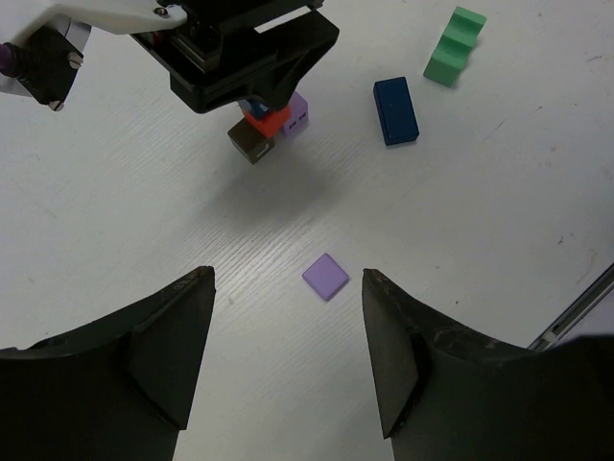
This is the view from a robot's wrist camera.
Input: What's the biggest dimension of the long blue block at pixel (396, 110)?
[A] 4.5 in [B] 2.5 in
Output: B
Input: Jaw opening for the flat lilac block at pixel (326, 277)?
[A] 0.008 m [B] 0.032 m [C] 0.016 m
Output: B
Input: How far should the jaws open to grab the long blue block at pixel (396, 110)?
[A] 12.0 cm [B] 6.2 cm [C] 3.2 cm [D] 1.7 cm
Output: C
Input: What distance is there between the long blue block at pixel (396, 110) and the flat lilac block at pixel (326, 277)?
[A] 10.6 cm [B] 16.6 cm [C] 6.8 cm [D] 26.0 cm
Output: B
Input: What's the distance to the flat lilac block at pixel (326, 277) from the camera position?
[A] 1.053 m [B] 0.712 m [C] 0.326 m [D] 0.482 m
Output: C
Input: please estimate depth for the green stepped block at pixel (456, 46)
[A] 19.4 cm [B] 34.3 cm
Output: B
